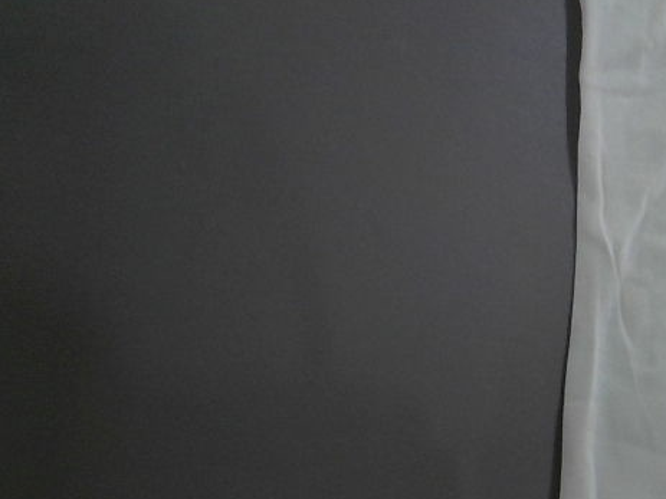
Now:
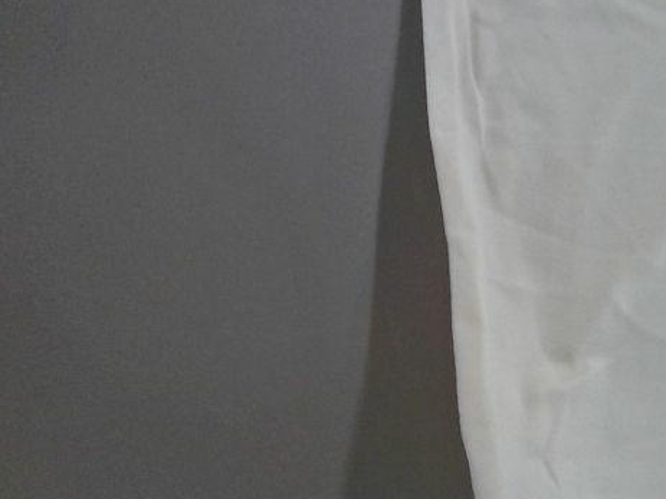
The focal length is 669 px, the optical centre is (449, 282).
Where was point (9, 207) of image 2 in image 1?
[249, 463]
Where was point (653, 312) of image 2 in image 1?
out of view
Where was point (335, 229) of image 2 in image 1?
[516, 471]
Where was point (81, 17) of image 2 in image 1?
[310, 294]
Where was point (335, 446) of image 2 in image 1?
out of view
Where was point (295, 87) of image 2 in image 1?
[482, 344]
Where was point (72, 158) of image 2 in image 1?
[301, 417]
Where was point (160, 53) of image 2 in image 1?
[373, 322]
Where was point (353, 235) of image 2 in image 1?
[531, 475]
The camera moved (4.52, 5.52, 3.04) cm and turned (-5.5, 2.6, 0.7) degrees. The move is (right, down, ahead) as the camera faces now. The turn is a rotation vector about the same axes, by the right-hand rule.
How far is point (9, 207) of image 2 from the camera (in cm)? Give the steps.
Match in image 1: (249, 463)
Lens distortion: small
Corrected for the turn = (249, 463) rotated by (5.5, -2.6, -0.7) degrees = (222, 400)
Parallax in x = 222 - 9 = 213 px
Pixels from centre = 222 - 449 = -227 px
Depth = (focal length * move right - pixels from centre * move ahead) / parallax = (669 * 4.52 - (-227) * 3.04) / 213 = (3023.88 - (-690.08)) / 213 = 3713.96 / 213 = 17.4 cm
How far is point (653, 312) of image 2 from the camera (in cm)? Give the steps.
Match in image 1: out of view, so can't triangulate
Estimated depth ≈ 21.5 cm
